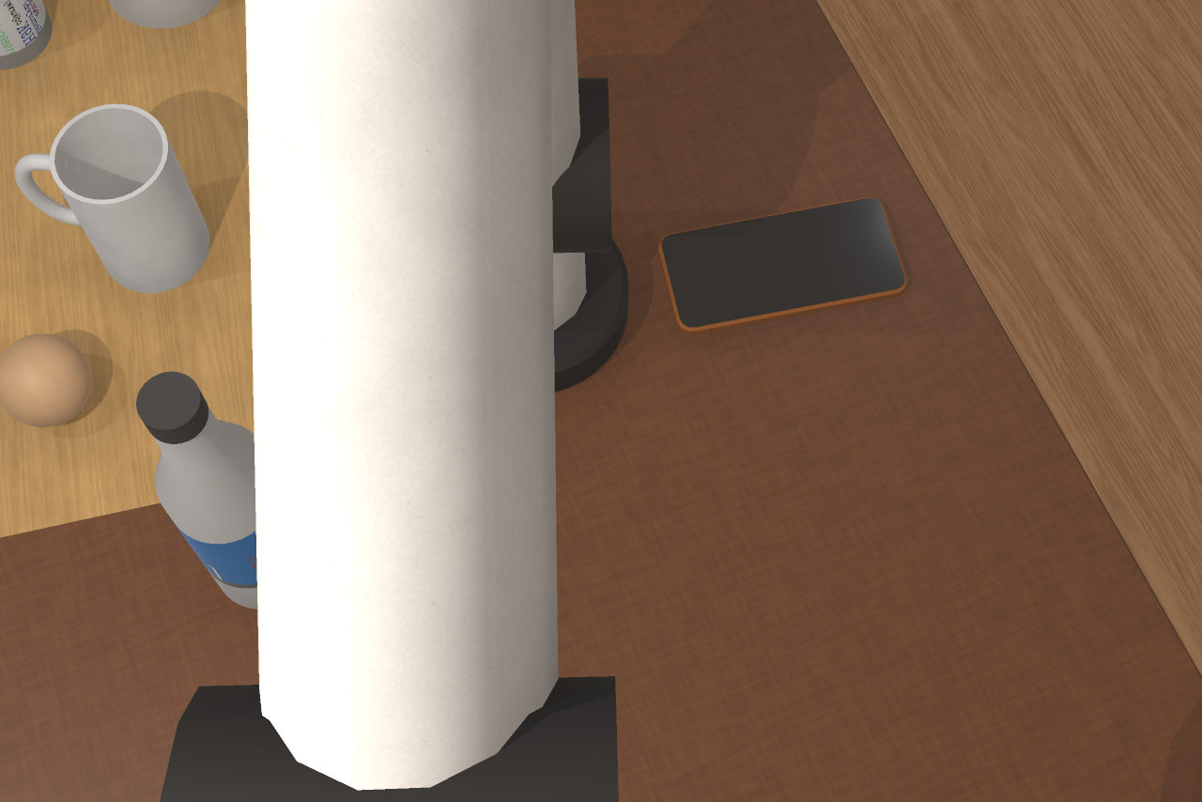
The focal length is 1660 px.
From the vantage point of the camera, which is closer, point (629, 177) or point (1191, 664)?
point (1191, 664)

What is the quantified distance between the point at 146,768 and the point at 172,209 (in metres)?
0.329

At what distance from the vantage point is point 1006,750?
3.062 ft

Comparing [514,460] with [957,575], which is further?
[957,575]

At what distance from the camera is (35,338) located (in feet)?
3.248

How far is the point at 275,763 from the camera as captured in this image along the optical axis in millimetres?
375

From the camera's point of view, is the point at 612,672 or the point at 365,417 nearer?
the point at 365,417

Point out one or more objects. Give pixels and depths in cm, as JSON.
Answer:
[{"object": "bottle", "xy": [205, 480], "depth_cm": 82.1}, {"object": "phone", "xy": [781, 265], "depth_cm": 105.4}]

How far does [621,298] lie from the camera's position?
1.015 metres

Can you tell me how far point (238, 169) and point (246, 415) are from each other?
180mm

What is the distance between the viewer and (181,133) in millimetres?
1109

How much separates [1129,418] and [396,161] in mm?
1782

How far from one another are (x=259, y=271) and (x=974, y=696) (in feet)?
2.188

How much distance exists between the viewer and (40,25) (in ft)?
3.692

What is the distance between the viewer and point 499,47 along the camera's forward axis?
37.2 centimetres

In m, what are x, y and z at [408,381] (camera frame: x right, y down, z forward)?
(-0.043, -0.004, 0.365)

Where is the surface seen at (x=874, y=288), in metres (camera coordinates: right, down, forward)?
(0.173, -0.071, 1.046)

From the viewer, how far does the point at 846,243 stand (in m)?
1.060
